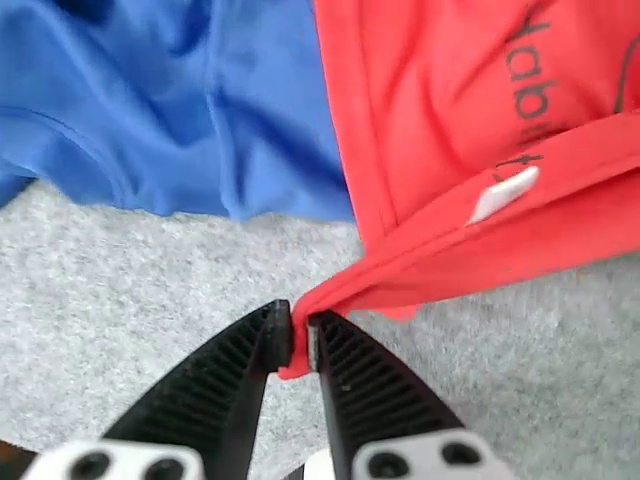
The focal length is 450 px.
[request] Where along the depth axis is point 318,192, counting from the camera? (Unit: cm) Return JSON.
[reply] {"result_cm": 18.6}
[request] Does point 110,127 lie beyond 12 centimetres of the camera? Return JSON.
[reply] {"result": true}
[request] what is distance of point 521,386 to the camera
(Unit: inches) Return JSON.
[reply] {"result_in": 8.8}
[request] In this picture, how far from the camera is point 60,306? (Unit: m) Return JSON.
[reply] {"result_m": 0.223}
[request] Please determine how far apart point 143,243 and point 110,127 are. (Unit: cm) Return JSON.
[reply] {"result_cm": 6.2}
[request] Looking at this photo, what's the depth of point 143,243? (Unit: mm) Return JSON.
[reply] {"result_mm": 211}
